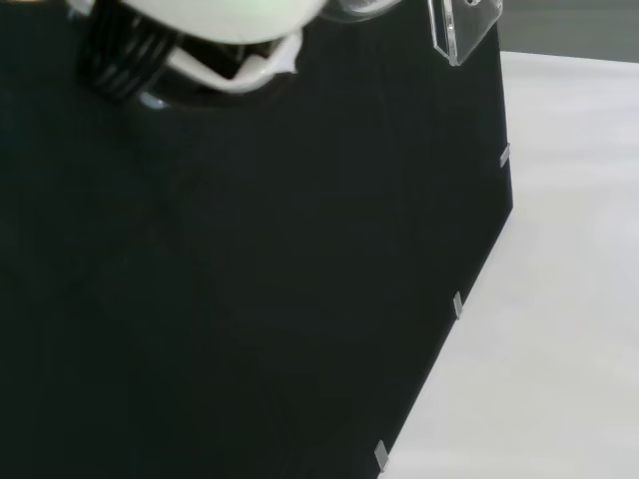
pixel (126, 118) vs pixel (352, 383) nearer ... Pixel (126, 118)
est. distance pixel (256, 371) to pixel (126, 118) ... 10in
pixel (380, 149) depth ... 26in
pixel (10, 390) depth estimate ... 13in
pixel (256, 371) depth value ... 21in
